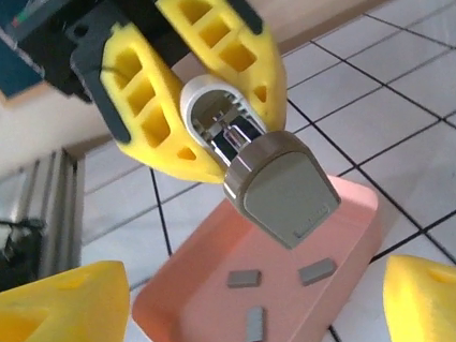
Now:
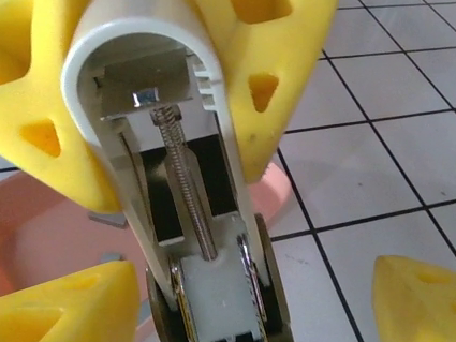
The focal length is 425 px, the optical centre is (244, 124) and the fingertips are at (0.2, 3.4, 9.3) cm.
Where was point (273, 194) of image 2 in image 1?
[368, 210]
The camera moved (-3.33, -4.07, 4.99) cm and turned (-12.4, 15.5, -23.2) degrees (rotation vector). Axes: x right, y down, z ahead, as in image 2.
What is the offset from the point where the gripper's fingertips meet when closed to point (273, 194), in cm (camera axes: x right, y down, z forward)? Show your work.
Match in image 1: (368, 210)
Lens distortion: small
Without the rotation = (368, 210) rotated by (12.4, -15.5, 23.2) degrees = (228, 134)
Shift in y = 134 − 194 = -60 px
Pixels from centre = 134 − 124 = 10 px
Depth = (focal length × move down − pixels from centre × move ahead) / shift = (425 × (-4.07) − 10 × 4.99) / (-60) = (-1729.75 − 49.9) / (-60) = -1779.65 / (-60) = 29.7 cm
Right of the camera = (x − centre x) × depth / focal length = (273 − 244) × 29.7 / 425 = 2.0 cm
Down from the camera = (y − centre y) × depth / focal length = (194 − 124) × 29.7 / 425 = 4.9 cm
From the fingertips = (right, down, depth) − fingertips = (2.0, 4.9, 29.7) − (0.2, 3.4, 9.3) = (1.8, 1.5, 20.4) cm
If I closed now, would that point be between the fingertips? no
